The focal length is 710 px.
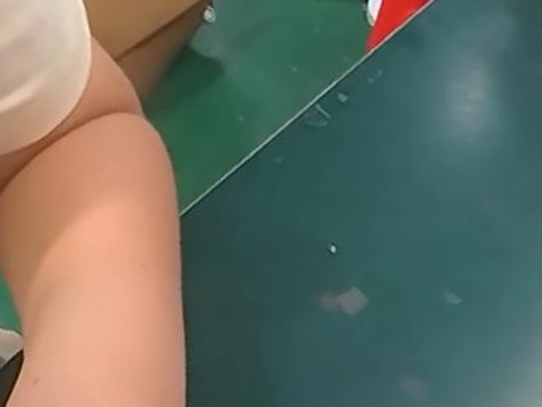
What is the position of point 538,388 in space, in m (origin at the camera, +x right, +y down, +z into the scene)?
(0.116, 0.080, 0.305)

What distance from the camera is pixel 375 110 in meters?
0.442

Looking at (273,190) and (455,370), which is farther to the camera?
(273,190)

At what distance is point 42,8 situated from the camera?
0.269 m

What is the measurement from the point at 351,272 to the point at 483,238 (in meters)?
0.074

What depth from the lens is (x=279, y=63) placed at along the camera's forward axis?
1.650 m

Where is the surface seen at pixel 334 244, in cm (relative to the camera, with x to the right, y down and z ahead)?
(3.3, 2.1, 36.4)

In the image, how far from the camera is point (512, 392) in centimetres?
30.4

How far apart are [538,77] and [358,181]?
0.148m

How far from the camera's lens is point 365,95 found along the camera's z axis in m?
0.449

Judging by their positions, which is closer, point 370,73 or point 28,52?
point 28,52

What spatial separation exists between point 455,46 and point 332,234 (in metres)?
0.193

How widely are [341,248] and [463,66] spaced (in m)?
0.184

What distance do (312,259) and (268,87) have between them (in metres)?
1.307

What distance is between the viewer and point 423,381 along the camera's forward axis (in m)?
0.309

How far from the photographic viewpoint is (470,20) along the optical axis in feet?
1.645

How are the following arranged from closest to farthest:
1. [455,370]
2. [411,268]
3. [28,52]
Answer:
[28,52] < [455,370] < [411,268]

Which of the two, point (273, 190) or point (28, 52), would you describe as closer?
point (28, 52)

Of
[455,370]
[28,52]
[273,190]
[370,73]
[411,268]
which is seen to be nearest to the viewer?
[28,52]

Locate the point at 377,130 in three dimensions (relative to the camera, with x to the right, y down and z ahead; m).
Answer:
(0.065, -0.044, 0.431)

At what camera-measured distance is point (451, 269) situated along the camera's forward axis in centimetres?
35.4

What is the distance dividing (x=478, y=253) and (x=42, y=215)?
0.219 metres

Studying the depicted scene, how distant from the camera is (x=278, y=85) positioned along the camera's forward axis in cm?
163.2
